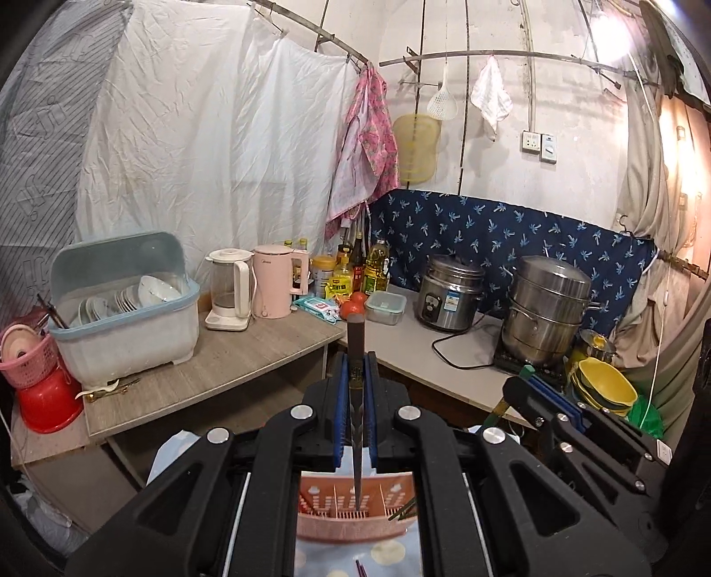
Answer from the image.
**Am I right that pixel (384, 190) is closer to the camera than pixel (141, 407), or not?**
No

**How far is pixel (142, 363) from me, looking through this camera? (Unit: m) Digits only.**
0.48

**Is distance camera to pixel (413, 302) smaller than 0.54 meters?**
No

**Depth comparison between pixel (523, 285) and pixel (471, 440): which is farther?**
pixel (523, 285)

